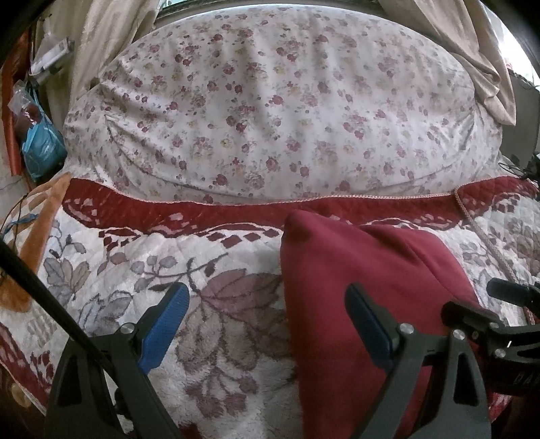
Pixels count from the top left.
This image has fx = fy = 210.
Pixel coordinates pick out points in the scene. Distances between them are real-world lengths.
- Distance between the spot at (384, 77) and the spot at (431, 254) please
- 47.2 centimeters
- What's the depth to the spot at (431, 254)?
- 17.0 centimeters
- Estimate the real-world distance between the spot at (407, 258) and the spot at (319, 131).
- 32.8 centimeters
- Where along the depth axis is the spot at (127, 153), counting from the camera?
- 41.8 centimeters
